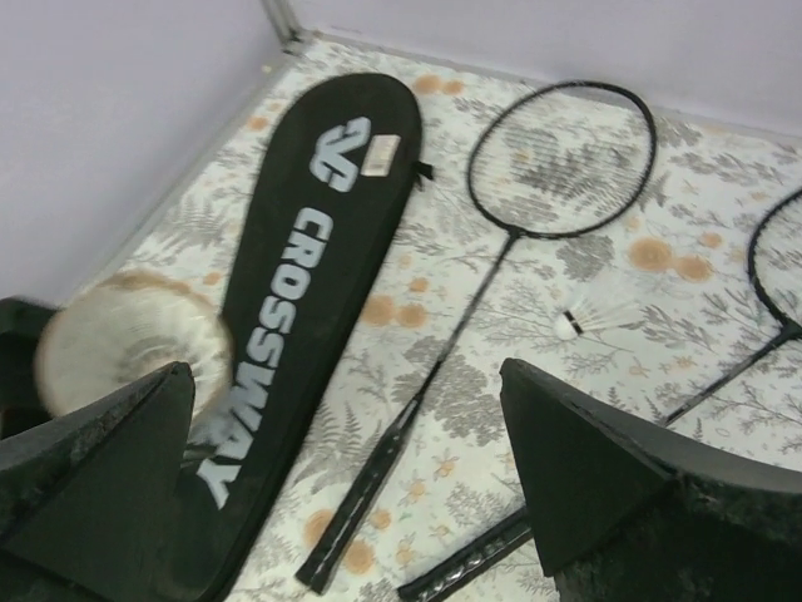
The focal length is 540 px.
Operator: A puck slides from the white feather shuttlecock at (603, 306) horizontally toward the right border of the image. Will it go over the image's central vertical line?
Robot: no
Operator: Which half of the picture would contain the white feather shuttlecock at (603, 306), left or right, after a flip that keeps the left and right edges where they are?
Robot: right
